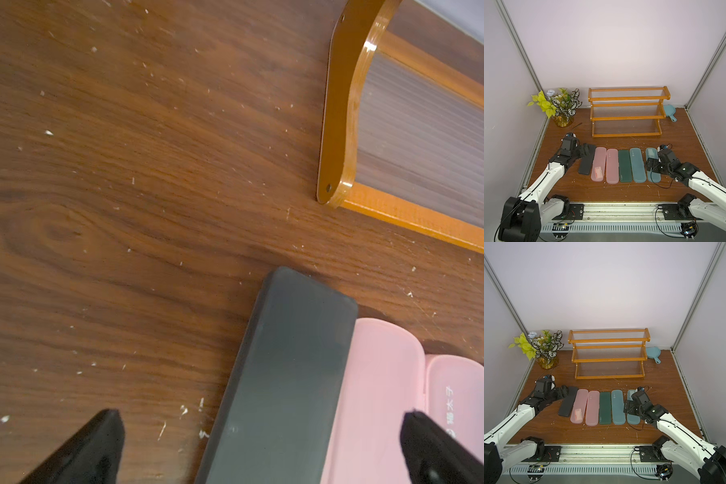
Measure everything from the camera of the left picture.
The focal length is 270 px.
Find the left/right offset of the black case seen at x=293, y=356 relative to the tips of the gripper. [inches] Leave out the unit. Use signs: + is left.
-0.6
How far forward, along the gripper's axis, is the black case seen at x=293, y=356 from the tips of the jaws? [inches] Leave out the unit.
2.6
